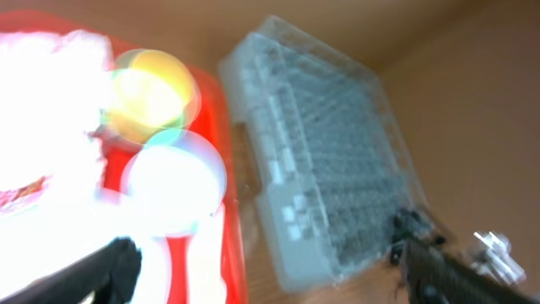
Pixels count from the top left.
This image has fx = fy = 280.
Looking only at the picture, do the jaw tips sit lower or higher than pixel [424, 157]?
Lower.
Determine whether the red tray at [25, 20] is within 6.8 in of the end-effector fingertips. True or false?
False.
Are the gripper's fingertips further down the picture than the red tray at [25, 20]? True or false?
True.
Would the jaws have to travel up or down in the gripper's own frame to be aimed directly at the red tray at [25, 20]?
Up.
